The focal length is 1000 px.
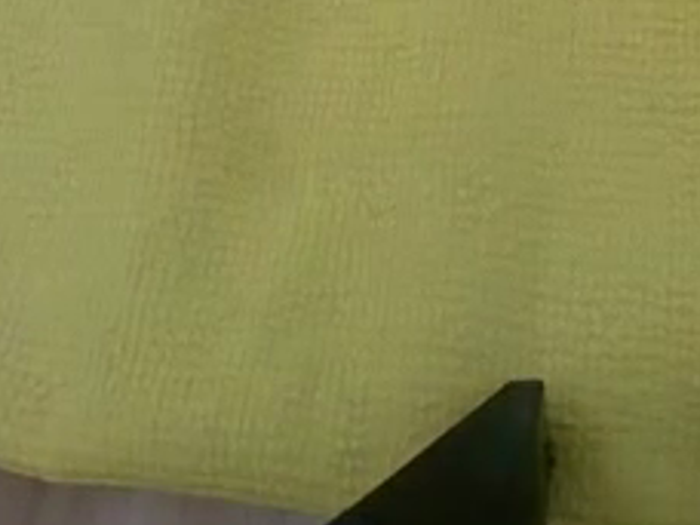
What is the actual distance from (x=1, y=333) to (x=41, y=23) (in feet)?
0.136

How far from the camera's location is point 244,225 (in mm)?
127

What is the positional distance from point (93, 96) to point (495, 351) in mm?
62

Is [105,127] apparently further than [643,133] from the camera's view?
Yes

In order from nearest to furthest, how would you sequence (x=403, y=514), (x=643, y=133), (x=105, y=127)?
(x=403, y=514) → (x=643, y=133) → (x=105, y=127)

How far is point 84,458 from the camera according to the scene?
12.5 centimetres

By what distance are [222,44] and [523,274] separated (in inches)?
1.95

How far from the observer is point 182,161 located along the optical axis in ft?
0.427

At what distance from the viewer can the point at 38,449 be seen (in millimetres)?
127

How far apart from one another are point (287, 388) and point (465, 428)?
1.32 inches

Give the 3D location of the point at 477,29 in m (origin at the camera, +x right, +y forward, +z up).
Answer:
(0.016, 0.123, 0.029)

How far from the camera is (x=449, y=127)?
0.121 m

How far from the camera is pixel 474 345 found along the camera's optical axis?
0.114 meters

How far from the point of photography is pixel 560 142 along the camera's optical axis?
11.6 cm

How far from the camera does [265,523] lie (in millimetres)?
119

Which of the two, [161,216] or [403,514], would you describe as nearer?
[403,514]

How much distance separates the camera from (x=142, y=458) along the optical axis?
0.404 feet

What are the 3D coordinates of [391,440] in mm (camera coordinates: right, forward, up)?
(5, 115, -20)

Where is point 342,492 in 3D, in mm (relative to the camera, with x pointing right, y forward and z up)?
(0, 115, -26)

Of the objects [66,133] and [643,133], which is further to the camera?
[66,133]

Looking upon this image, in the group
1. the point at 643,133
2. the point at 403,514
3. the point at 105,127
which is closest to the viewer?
the point at 403,514

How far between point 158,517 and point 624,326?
5.8 centimetres
